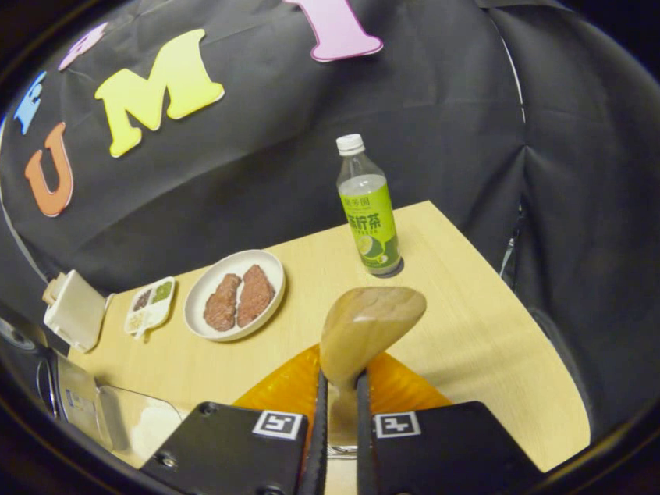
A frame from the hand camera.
(1) How far off is the small divided dish from whoever took this picture (centimeters)?
Solution: 42.2
(2) How far off is the wooden spoon from whoever took this picture (centimeters)?
Solution: 7.9
(3) How far off is the green tea bottle from whoever took this picture (centimeters)?
Solution: 29.0
(4) How far off is the wooden table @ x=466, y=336 from whoever took this picture (centimeters)?
Solution: 24.3
(5) Determine whether the green tea bottle is narrower than 3cm. (yes/no)
Solution: no
